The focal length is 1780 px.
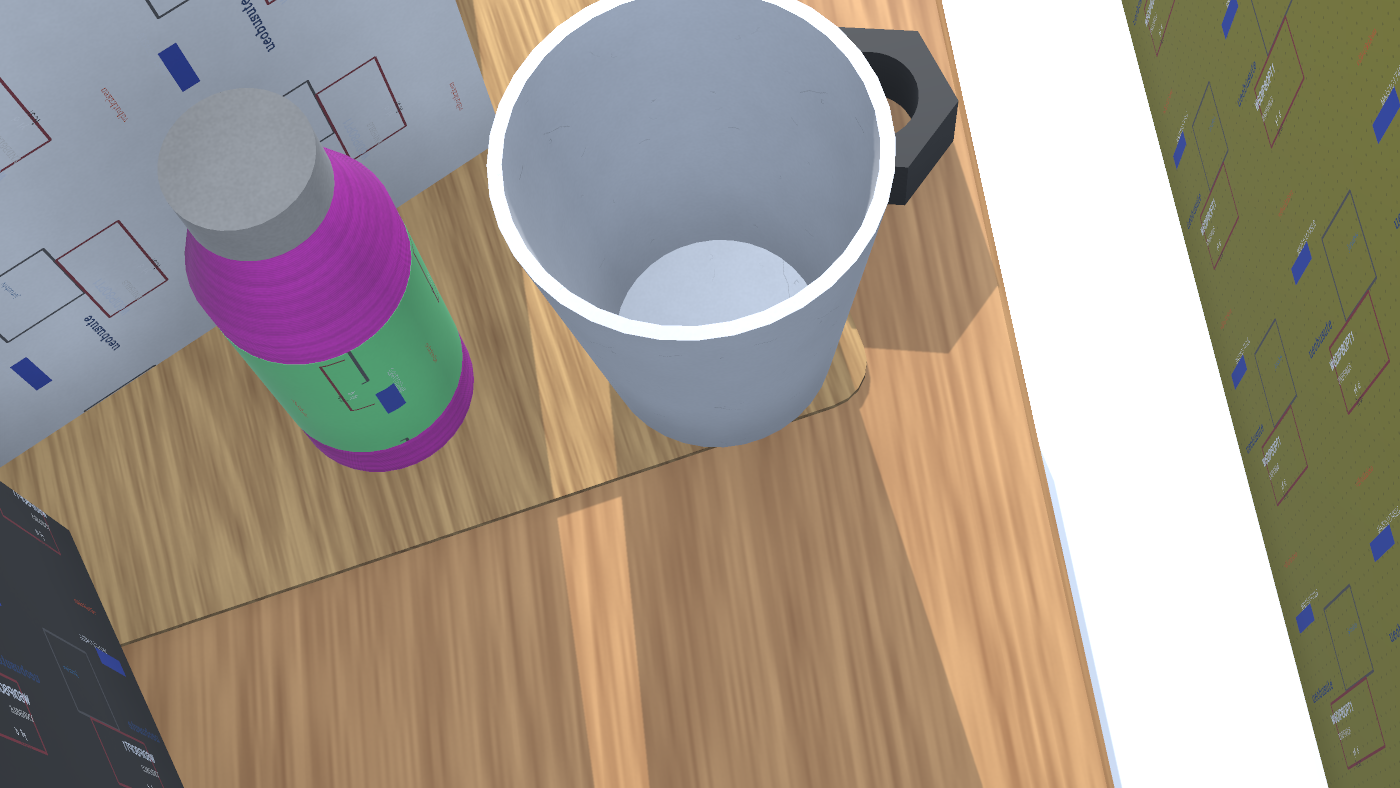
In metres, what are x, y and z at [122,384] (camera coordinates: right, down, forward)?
(-0.144, -0.002, 0.443)

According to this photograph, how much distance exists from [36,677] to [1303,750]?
34.78 inches

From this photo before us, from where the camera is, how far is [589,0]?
476 mm

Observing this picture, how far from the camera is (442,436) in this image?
0.429 m

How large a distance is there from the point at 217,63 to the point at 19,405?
108 mm

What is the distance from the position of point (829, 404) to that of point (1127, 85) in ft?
2.862

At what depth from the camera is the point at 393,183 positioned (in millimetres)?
447

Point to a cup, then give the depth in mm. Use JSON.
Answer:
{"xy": [697, 201], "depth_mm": 428}

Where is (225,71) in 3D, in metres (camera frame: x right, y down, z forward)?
(-0.100, -0.068, 0.374)

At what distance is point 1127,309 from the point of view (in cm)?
117.3

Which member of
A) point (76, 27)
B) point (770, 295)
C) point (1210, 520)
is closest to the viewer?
point (76, 27)

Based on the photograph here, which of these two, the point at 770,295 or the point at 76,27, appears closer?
the point at 76,27

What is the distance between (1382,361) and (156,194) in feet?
2.143

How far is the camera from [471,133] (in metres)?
0.451

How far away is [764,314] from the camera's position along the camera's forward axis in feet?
1.102

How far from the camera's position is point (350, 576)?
0.425 meters

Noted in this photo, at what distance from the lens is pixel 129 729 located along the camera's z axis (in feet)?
1.277

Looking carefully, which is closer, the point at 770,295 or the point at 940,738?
the point at 940,738
